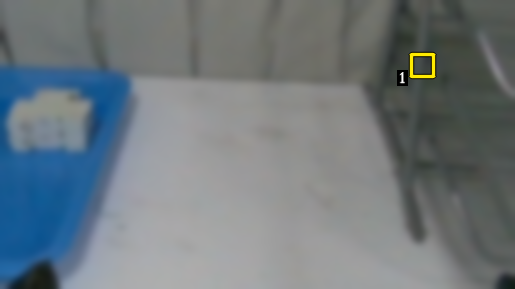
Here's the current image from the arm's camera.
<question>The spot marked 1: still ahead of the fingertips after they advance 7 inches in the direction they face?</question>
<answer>yep</answer>
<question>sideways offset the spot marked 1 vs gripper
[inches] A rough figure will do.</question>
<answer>About 7 inches to the right, I think.</answer>
